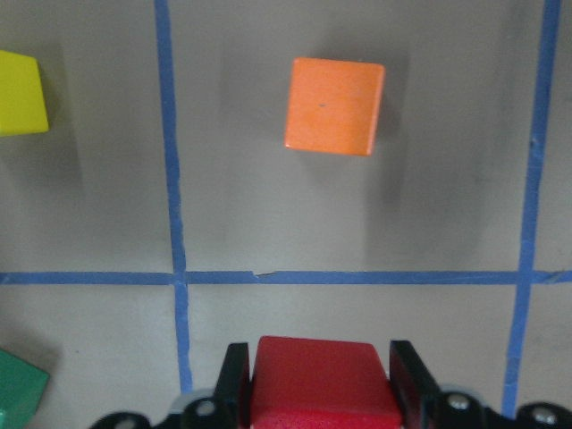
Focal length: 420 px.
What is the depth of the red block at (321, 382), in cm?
14.7
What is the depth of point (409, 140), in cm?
27.4
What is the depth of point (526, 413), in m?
0.103
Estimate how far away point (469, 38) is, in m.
0.257
